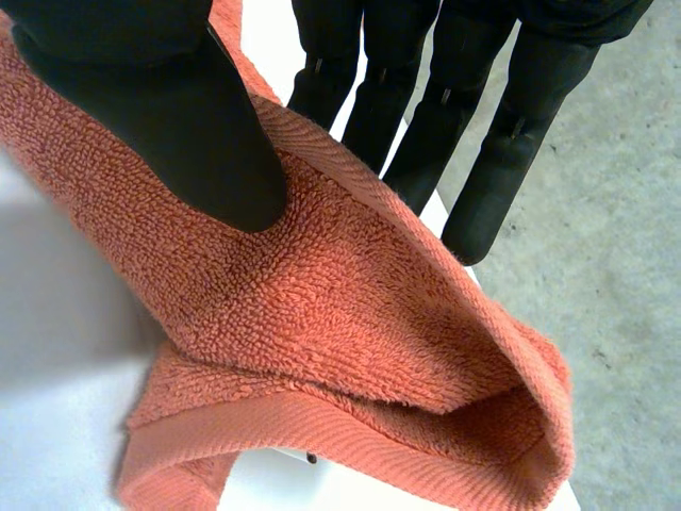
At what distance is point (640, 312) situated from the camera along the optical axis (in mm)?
530

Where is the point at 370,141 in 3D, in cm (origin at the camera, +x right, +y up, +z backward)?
(1.1, 3.7, -14.2)

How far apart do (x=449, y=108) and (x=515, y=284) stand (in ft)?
1.721

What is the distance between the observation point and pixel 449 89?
132mm

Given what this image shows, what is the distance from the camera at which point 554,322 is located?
1.900ft

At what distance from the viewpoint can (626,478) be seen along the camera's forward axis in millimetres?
551

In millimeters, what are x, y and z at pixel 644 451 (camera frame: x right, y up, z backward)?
(399, -259, -539)

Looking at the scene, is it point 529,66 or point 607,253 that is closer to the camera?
point 529,66

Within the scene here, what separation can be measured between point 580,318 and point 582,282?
1.95 inches

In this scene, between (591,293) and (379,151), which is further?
(591,293)

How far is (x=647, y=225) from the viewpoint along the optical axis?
1.703 feet

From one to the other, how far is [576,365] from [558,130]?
0.321 m

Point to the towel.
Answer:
[351,309]

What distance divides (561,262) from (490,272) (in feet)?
0.312

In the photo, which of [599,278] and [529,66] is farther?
[599,278]

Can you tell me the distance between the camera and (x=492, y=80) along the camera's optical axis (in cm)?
59.4

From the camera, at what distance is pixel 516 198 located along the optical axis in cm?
59.1

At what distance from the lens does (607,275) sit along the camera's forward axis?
0.544 meters
